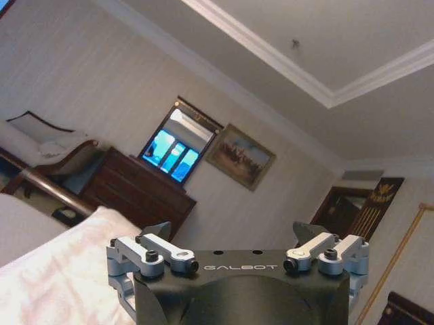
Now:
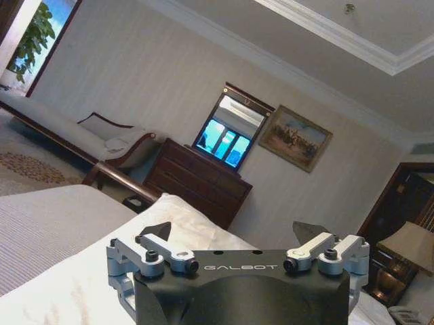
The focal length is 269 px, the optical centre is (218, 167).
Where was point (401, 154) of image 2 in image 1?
[334, 178]
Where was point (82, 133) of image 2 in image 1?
[11, 133]
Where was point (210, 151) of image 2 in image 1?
[157, 163]
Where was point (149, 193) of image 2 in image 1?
[83, 207]
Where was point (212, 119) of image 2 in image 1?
[162, 130]
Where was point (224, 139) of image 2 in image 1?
[173, 151]
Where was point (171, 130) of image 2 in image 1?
[116, 138]
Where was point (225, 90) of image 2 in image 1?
[176, 103]
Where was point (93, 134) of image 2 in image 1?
[25, 135]
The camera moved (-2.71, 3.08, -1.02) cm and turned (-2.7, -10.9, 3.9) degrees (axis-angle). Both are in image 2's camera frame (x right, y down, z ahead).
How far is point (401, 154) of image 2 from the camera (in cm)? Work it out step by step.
Match in image 1: (334, 178)
Lens distortion: small
Without the rotation = (334, 178) rotated by (2.7, 10.9, -3.9) degrees = (401, 155)
Parallax in y = 155 − 154 = 1 px, too small to triangulate
Estimated depth ≈ 353.0 cm
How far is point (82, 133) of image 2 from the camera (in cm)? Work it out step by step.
Match in image 1: (11, 133)
Lens distortion: small
Without the rotation = (11, 133) rotated by (2.7, 10.9, -3.9) degrees = (80, 136)
Parallax in y = 136 − 133 = 3 px, too small to triangulate
Estimated depth ≈ 306.3 cm
